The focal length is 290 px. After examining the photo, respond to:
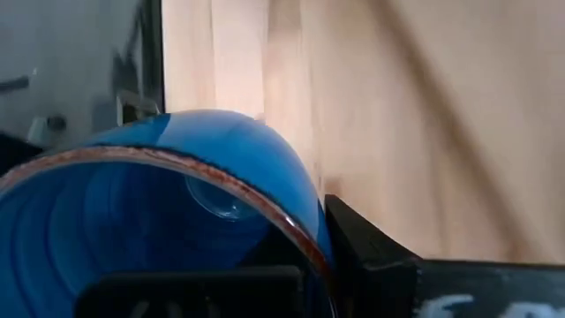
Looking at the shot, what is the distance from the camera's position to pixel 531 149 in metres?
0.189

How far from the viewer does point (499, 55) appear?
0.609 ft

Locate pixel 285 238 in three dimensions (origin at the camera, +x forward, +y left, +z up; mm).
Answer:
(69, 0, -19)

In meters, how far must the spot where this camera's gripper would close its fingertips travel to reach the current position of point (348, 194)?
0.124

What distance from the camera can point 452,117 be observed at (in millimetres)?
216

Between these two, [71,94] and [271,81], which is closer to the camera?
[271,81]

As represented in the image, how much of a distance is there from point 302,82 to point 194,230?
15.4 centimetres

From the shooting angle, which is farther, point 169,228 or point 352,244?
point 169,228

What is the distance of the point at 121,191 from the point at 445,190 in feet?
0.689

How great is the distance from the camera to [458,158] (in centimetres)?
21.4

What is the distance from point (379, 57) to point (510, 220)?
0.154m

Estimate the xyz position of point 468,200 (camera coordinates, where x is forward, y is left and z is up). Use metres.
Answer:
(0.210, -0.133, -0.030)

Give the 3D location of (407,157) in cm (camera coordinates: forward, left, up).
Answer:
(22.1, -9.3, 0.2)

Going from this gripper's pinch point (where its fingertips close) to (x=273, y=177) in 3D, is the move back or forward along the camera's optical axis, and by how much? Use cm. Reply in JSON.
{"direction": "back", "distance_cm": 3.7}

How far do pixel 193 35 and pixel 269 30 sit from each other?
73mm

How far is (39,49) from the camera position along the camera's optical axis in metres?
1.350

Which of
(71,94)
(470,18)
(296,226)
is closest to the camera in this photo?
(296,226)

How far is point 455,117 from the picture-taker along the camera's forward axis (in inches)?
8.43

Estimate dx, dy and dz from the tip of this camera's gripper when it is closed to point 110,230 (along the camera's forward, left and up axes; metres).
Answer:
(0.001, 0.079, -0.008)

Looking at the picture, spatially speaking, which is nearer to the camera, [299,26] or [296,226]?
[296,226]

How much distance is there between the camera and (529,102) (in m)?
0.183

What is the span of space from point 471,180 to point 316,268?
0.644ft

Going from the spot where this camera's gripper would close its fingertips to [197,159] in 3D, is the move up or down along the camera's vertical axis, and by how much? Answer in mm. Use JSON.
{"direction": "up", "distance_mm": 19}

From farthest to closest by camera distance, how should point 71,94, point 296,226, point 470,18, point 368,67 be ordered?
point 71,94, point 368,67, point 470,18, point 296,226

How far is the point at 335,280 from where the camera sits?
2.67 inches

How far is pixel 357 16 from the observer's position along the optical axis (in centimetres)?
23.8

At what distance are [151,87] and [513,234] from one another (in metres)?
0.316
